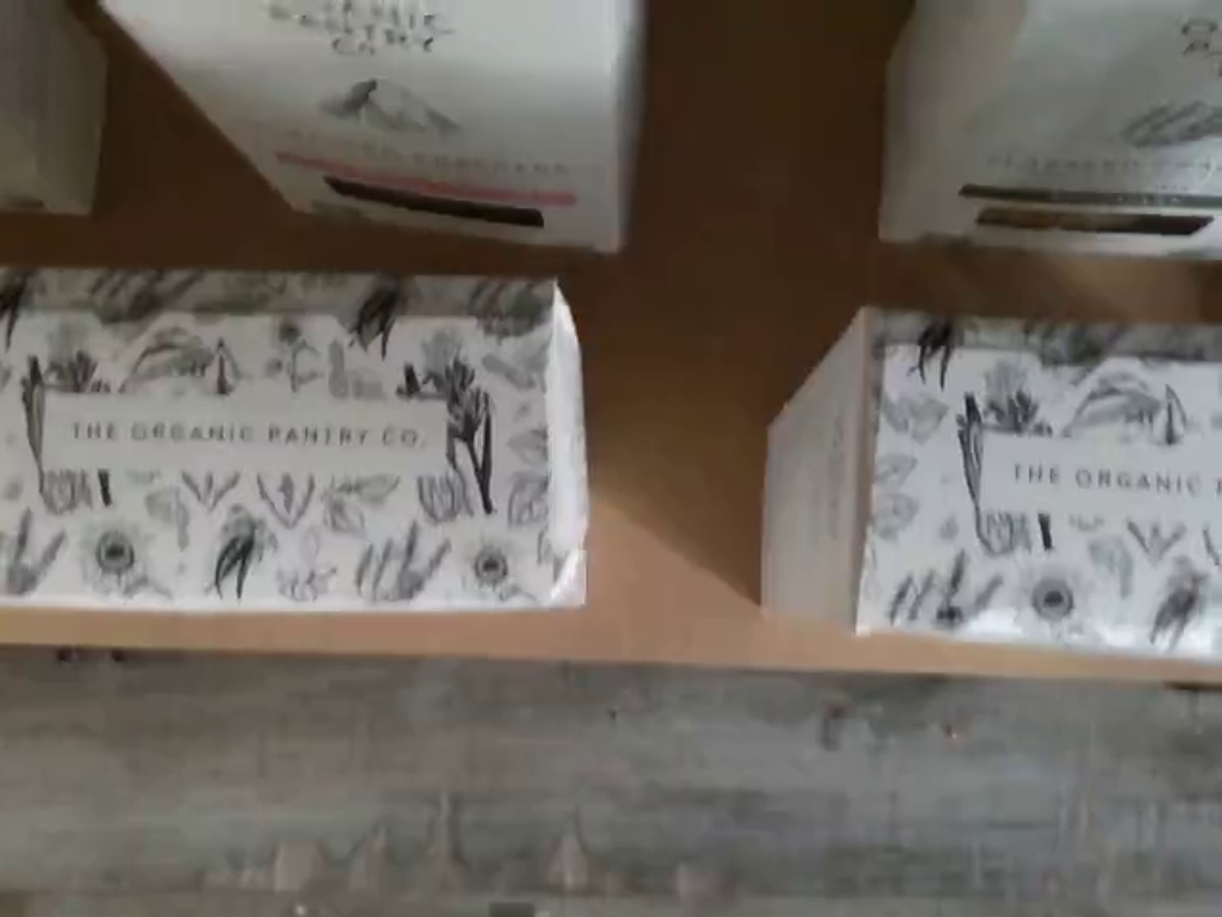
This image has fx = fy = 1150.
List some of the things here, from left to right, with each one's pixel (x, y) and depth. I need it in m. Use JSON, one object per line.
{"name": "white cardboard box", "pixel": [52, 71], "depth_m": 0.381}
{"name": "white patterned box", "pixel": [170, 440], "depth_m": 0.219}
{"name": "white cardboard box", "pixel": [501, 119], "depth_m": 0.299}
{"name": "white patterned box", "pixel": [978, 480], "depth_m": 0.216}
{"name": "white cardboard box", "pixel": [1074, 125], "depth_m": 0.307}

